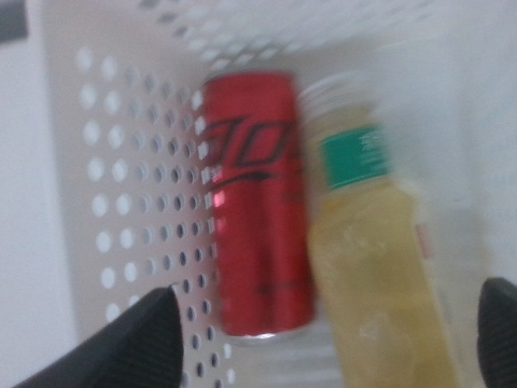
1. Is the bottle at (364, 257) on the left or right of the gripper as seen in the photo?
Right.
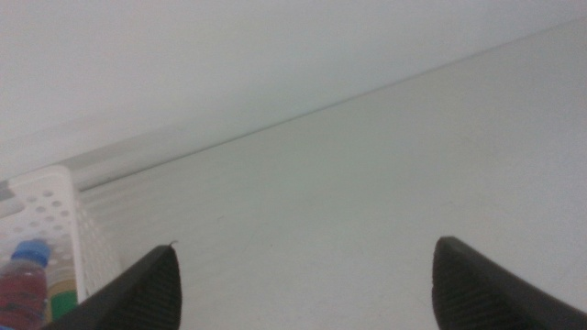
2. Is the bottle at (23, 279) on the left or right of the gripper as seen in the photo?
Left.
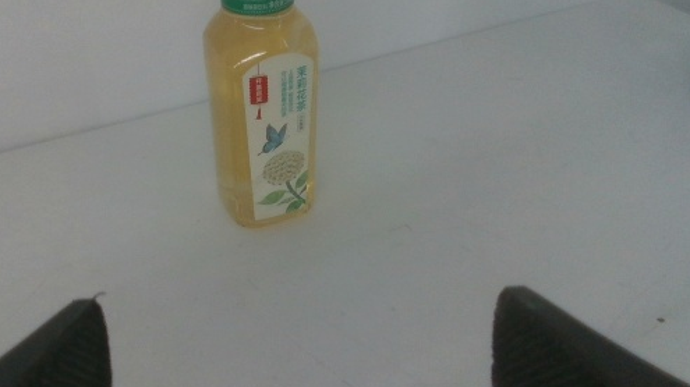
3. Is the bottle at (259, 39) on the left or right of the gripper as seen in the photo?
Left.
